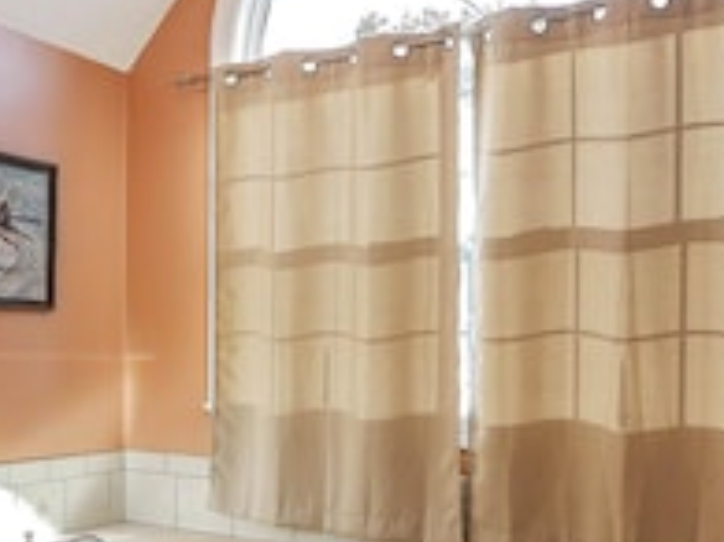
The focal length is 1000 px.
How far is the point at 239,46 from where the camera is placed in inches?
139

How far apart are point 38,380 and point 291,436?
0.89m

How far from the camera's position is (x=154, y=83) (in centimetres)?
368

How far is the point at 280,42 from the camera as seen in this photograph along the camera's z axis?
3.55 meters

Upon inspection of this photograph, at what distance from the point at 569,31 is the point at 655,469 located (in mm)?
1177

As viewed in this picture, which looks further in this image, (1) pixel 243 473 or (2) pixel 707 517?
(1) pixel 243 473

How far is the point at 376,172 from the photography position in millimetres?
3158

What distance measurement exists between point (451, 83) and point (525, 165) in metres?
0.35

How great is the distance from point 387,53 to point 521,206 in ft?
2.10

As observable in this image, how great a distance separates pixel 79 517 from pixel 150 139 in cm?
140

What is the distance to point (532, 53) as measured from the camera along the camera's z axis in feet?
9.72

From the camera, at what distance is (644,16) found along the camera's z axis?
2848mm

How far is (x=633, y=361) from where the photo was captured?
2791 millimetres

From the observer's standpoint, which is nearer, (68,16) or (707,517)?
(707,517)

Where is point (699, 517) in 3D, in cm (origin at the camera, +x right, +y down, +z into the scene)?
(82, 63, 270)

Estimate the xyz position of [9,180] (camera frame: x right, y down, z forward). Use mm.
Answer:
(-1164, -300, 3177)

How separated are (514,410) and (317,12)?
150 centimetres

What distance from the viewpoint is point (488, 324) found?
2.95m

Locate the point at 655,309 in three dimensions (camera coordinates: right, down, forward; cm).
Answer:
(71, 11, 278)

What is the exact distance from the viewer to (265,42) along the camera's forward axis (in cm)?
356
